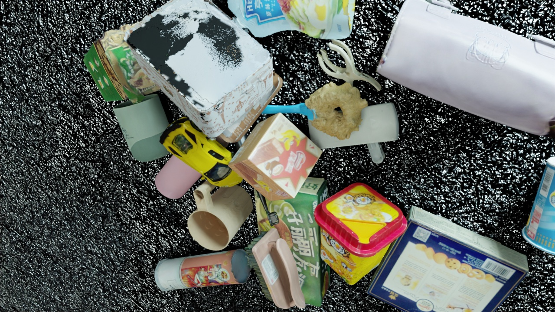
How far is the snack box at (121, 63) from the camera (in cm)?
67.5
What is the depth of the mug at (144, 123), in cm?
73.7
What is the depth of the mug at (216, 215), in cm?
72.4
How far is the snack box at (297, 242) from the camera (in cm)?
71.8
